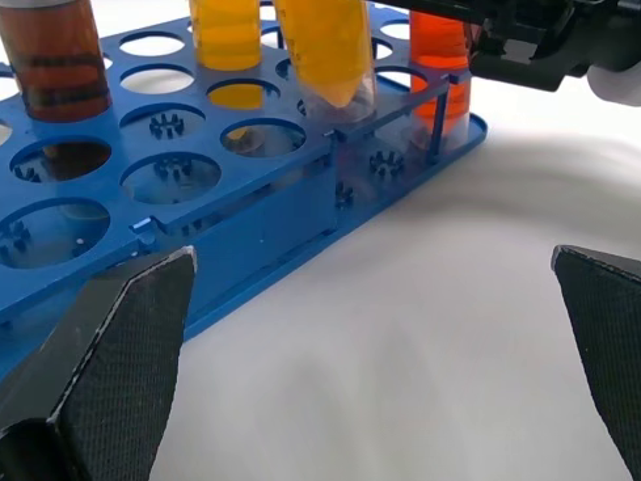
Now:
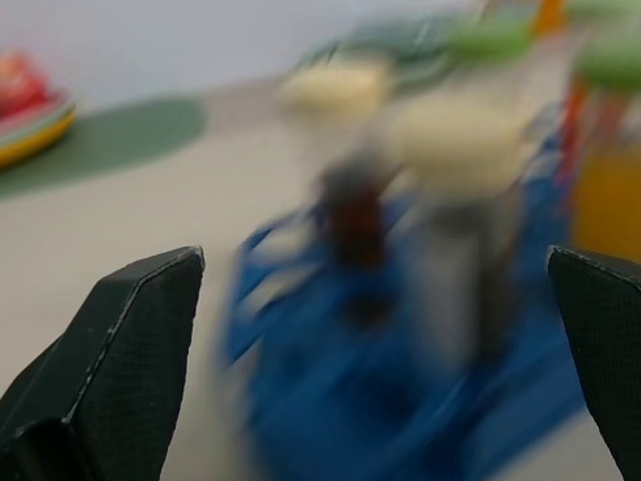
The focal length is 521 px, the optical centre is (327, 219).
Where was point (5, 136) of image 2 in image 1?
out of view
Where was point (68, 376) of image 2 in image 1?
on the gripper
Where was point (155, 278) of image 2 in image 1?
on the gripper
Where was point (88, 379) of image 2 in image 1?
on the gripper
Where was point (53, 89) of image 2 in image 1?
out of view
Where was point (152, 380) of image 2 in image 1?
on the gripper
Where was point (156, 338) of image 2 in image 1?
on the gripper
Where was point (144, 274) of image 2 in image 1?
on the gripper
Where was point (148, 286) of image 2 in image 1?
on the gripper
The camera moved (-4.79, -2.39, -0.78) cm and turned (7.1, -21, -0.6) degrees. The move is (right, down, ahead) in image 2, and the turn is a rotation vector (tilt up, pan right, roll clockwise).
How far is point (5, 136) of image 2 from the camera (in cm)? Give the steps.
Match in image 1: out of view, so can't triangulate
Depth ~ 47.2 cm
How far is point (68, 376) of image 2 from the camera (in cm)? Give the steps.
Match in image 1: it moves with the camera, so can't triangulate
Depth ~ 6.0 cm
